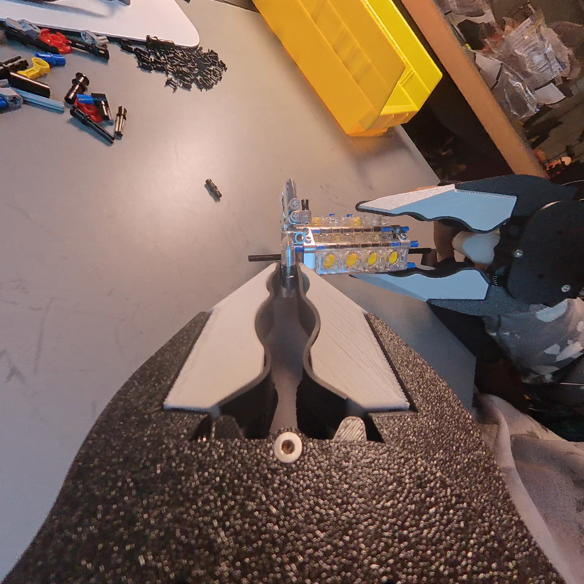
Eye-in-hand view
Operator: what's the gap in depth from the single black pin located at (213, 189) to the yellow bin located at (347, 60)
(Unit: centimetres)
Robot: 12.2
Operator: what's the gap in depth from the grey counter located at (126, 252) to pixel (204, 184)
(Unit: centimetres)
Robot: 5.0
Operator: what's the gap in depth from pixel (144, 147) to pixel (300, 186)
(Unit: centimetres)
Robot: 8.8
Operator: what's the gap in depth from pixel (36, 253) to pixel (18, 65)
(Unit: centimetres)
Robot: 2.3
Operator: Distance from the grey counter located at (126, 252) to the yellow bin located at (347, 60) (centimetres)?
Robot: 36.6
